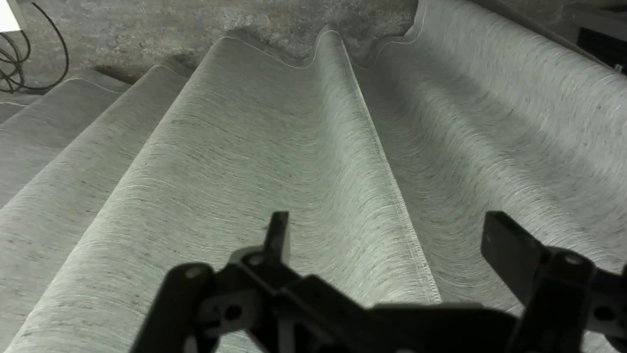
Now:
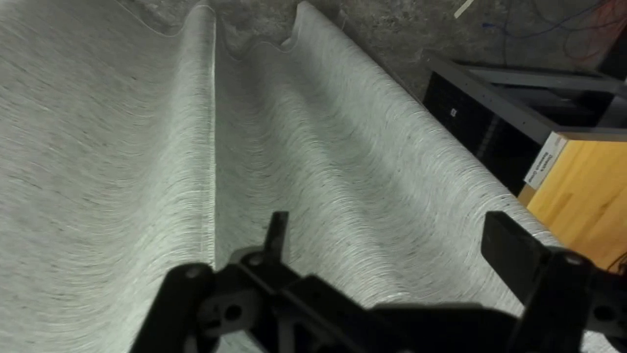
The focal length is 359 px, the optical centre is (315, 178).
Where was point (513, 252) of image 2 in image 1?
on the gripper
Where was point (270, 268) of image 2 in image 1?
on the gripper
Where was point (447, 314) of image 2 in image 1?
on the gripper
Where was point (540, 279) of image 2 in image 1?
on the gripper
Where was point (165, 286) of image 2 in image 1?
on the gripper
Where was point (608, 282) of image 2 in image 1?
on the gripper
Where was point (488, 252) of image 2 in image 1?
on the gripper
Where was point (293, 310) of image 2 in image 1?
on the gripper
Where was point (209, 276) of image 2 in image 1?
on the gripper
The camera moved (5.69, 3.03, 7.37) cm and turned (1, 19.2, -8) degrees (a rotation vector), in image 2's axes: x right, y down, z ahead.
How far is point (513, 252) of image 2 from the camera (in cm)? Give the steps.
Same point in image 1: it moves with the camera, so can't triangulate
Depth ≈ 13.5 cm
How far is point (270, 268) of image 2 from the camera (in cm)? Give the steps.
Same point in image 1: it moves with the camera, so can't triangulate
Depth ≈ 11.2 cm
